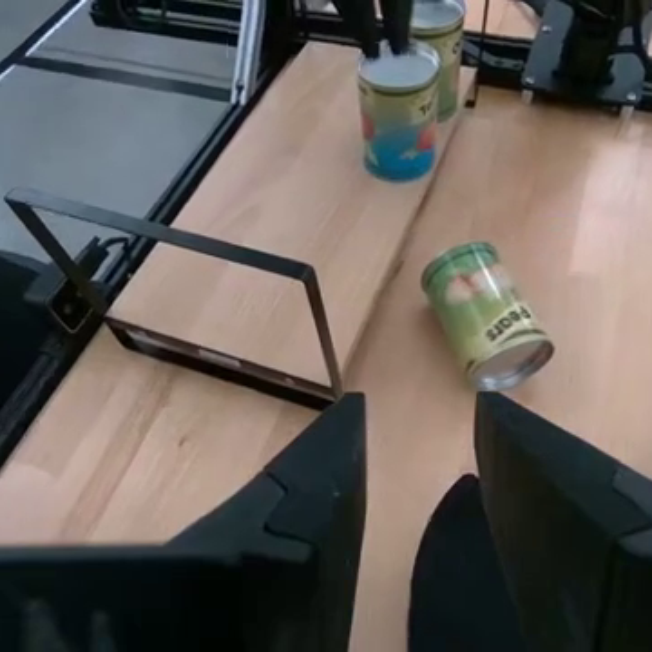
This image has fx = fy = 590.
Q1. Horizontally speaking, is the green-labelled can near <504, 346> between the tomato can near <395, 75> and the right edge of the image?
A1. yes

Q2. If this photo were flipped horizontally, which side of the green-labelled can near <504, 346> would the tomato can near <395, 75> appear on, right or left?
A2. right

